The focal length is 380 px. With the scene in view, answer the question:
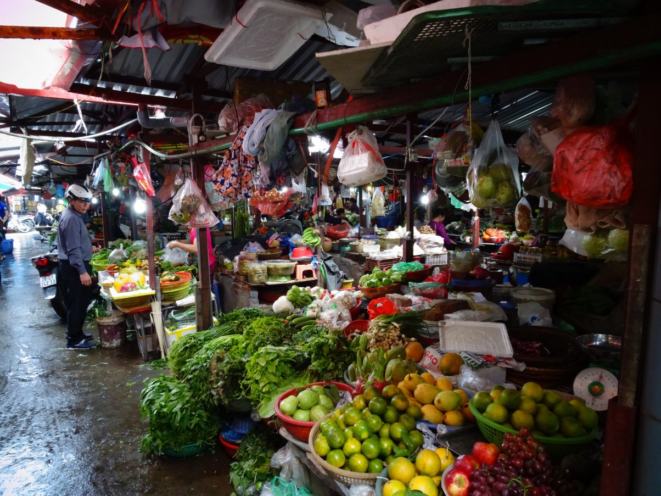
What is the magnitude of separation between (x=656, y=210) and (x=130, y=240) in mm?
11824

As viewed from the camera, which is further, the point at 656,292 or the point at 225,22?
the point at 225,22

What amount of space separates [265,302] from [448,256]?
4.22 metres

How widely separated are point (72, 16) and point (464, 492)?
3531mm

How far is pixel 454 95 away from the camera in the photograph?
205 centimetres

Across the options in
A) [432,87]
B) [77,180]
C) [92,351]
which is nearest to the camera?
[432,87]

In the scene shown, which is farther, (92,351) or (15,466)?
(92,351)

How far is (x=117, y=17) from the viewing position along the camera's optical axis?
2.58m

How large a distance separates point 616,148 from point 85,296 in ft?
23.7

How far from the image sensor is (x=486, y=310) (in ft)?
10.6

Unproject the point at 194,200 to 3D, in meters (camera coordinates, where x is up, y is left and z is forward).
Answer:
(0.59, 1.68, 4.66)

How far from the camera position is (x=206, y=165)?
6883 mm

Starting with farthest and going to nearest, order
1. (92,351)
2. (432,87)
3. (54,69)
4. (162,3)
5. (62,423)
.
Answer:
(92,351), (62,423), (54,69), (162,3), (432,87)

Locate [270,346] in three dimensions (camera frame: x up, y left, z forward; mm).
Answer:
(-856, 524, 3297)

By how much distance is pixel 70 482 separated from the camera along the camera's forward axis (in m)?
3.32

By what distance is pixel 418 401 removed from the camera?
2.40 meters

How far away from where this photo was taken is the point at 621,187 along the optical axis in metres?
1.44

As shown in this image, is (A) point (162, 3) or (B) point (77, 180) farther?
(B) point (77, 180)

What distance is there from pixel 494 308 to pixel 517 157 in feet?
4.13

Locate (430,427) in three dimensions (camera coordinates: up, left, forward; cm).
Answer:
(-106, -59, 224)

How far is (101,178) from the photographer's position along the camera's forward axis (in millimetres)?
7297

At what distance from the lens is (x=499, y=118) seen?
678 cm

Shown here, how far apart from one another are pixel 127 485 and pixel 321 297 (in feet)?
8.70
